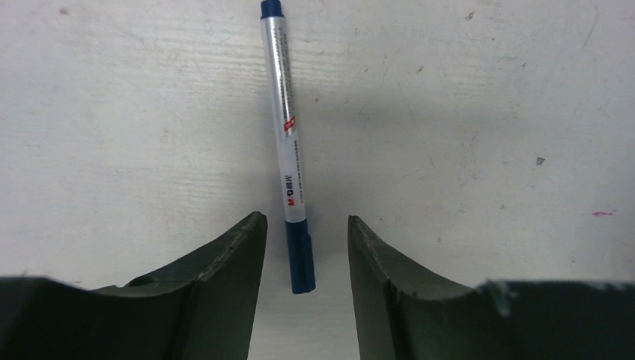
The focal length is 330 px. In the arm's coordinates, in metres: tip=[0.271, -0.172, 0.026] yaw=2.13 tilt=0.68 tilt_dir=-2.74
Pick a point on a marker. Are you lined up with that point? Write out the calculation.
Marker: at (272, 20)
Going straight down, the gripper lands at: (301, 210)
Gap right in the picture ~ -0.013 m
Gap up in the picture ~ 0.089 m
Picture right, in the arm's axes = (cos(yaw), sin(yaw)) = (cos(2.13), sin(2.13)) = (-0.531, 0.848)
Picture up, in the arm's axes = (-sin(yaw), cos(yaw)) = (-0.848, -0.531)
Move = gap right * picture right + gap up * picture up = -0.013 * (-0.531, 0.848) + 0.089 * (-0.848, -0.531) = (-0.069, -0.058) m
Target = tip + move = (0.271, -0.172) + (-0.069, -0.058) = (0.202, -0.230) m
Distance to move = sqrt((-0.069)**2 + (-0.058)**2) = 0.090 m
Lined up (within 0.02 m)? 0.090 >= 0.02, so no
